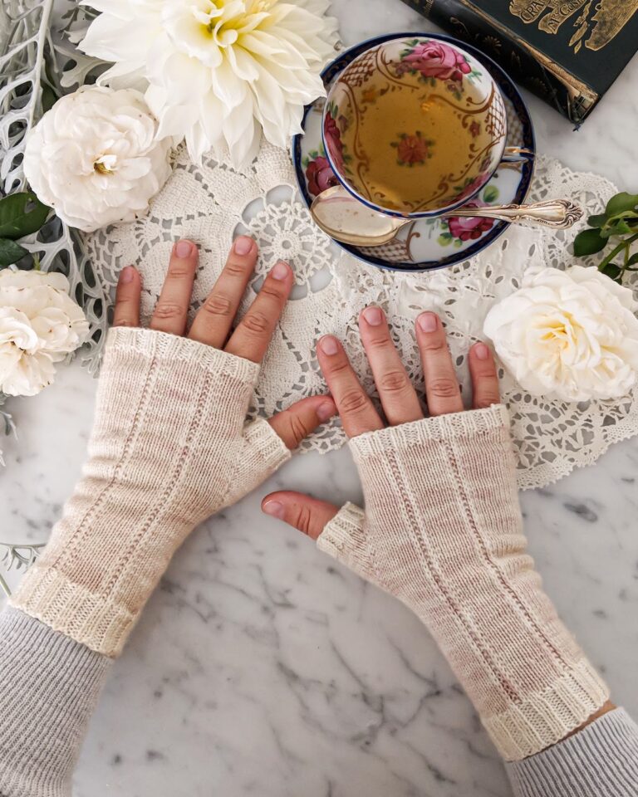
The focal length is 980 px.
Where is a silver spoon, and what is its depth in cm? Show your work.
Position in the image: (385, 227)
Edges: (312, 217), (581, 212)
Size in the image = √((581 − 312)² + (217 − 212)²) = 269 px
Actual size ≈ 14.6 cm
Distance from the camera = focal length × actual size ÷ size in the image = 980 × 14.6 ÷ 269 = 53.2 cm
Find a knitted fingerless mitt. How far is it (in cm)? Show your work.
Position in the image: (467, 572)
Edges: (392, 427), (557, 739)
Size in the image = √((557 − 392)² + (739 − 427)²) = 353 px
Actual size ≈ 19.1 cm
Distance from the camera = focal length × actual size ÷ size in the image = 980 × 19.1 ÷ 353 = 53.0 cm
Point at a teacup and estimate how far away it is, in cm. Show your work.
Position in the image: (415, 126)
Edges: (331, 163), (498, 90)
Size in the image = √((498 − 331)² + (163 − 90)²) = 182 px
Actual size ≈ 9.7 cm
Distance from the camera = focal length × actual size ÷ size in the image = 980 × 9.7 ÷ 182 = 52.2 cm
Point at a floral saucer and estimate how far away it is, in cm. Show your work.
Position in the image: (424, 231)
Edges: (292, 148), (523, 201)
Size in the image = √((523 − 292)² + (201 − 148)²) = 237 px
Actual size ≈ 13.0 cm
Distance from the camera = focal length × actual size ÷ size in the image = 980 × 13.0 ÷ 237 = 53.8 cm
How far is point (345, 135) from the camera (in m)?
0.518
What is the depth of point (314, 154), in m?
0.540
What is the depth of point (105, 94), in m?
0.528
